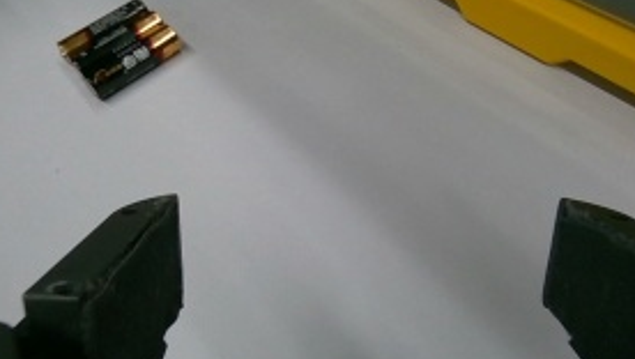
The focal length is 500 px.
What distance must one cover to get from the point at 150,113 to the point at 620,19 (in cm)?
20.8

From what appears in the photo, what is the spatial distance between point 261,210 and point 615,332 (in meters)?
0.14

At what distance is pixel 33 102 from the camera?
0.25 m

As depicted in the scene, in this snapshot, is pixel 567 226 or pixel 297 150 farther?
pixel 297 150

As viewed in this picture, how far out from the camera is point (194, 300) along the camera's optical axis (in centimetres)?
18.0

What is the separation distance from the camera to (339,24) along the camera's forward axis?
0.852 ft

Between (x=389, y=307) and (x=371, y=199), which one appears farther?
(x=371, y=199)

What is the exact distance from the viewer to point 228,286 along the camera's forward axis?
0.18 m

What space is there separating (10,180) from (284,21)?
0.15m

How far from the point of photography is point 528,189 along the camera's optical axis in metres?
0.19

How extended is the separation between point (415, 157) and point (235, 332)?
98mm

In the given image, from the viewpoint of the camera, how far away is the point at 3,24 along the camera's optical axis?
0.30 m

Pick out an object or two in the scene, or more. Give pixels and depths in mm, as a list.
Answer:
- batteries [118,44]: 250 mm

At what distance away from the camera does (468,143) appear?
0.21 metres

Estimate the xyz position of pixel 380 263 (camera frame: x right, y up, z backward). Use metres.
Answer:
(0.023, -0.030, -0.180)

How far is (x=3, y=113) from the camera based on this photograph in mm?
250

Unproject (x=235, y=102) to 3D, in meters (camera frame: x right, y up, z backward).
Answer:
(-0.038, 0.036, -0.235)

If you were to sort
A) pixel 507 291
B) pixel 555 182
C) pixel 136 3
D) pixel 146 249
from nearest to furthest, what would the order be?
1. pixel 146 249
2. pixel 507 291
3. pixel 555 182
4. pixel 136 3
